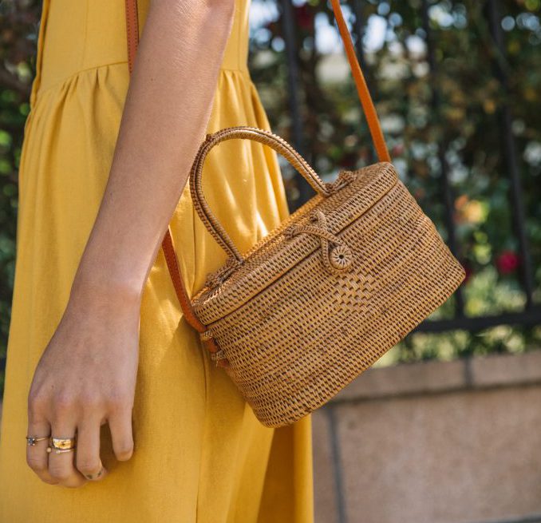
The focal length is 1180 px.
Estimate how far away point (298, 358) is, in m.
0.95
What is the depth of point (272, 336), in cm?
94.2
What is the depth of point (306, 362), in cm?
95.2
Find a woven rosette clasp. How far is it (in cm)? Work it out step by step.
Location: (325, 239)
Endpoints: (295, 223), (349, 267)
Size in pixels = √((349 − 295)² + (267 − 223)²) = 70 px
Real size ≈ 5.6 cm
Depth = focal length × real size ÷ size in pixels = 1180 × 5.6 ÷ 70 = 94.4 cm
